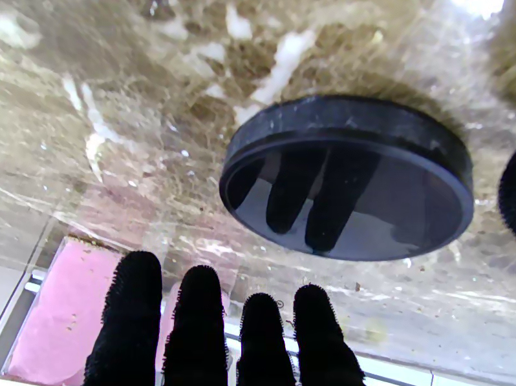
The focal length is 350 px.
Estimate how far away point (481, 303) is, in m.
0.218
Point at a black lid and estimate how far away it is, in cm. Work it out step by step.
Position in the image: (348, 184)
Opposite edges: (223, 166), (471, 189)
Apparent size = √((471 - 223)² + (189 - 166)²) = 249 px
True size ≈ 7.5 cm
Distance from the camera = focal length · true size / apparent size = 350 · 7.5 / 249 = 10.5 cm
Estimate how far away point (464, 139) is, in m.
0.102
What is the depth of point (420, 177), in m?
0.099
